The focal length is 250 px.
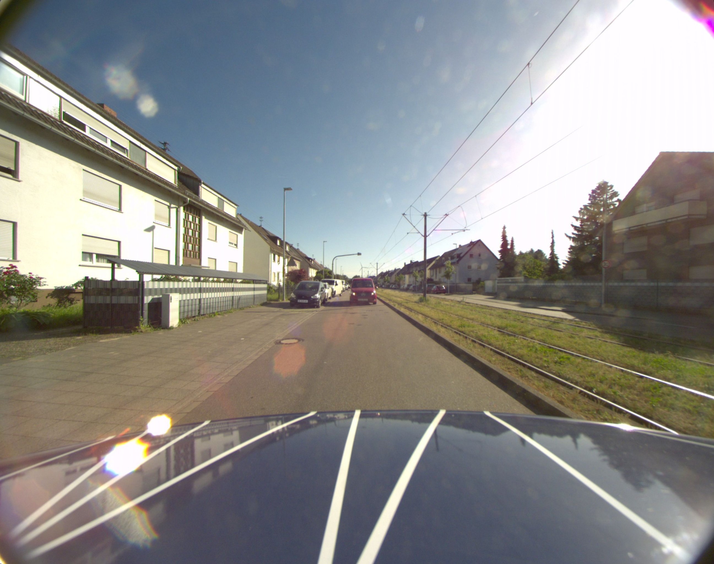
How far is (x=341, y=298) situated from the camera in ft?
86.8

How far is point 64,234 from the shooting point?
993 centimetres

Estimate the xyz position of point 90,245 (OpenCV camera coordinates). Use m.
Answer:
(-11.74, -1.71, 10.99)

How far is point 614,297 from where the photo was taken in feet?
56.0

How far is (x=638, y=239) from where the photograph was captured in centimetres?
2137

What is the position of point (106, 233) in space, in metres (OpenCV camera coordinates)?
(-11.65, -2.37, 11.62)

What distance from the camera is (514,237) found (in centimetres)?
4820

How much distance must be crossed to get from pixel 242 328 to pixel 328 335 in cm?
317

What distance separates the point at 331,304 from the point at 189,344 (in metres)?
13.0

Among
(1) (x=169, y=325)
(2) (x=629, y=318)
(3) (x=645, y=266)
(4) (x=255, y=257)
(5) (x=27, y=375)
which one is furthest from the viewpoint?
(4) (x=255, y=257)

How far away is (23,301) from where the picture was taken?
8.15m

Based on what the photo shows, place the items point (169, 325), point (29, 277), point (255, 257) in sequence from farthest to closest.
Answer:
point (255, 257)
point (29, 277)
point (169, 325)

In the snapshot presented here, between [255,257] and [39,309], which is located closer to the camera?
[39,309]

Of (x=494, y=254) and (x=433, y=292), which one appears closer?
(x=433, y=292)

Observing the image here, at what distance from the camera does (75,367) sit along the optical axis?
4449 mm

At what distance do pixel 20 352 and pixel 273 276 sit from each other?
30.7 metres

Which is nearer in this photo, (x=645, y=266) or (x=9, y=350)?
(x=9, y=350)

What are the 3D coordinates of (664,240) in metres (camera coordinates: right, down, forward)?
(23.66, -3.43, 19.41)

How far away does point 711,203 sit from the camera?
16.7m

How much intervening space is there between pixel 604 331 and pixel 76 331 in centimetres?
1685

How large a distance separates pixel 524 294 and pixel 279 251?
101 feet

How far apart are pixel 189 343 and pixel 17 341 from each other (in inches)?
149

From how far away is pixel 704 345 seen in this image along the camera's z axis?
7565 millimetres
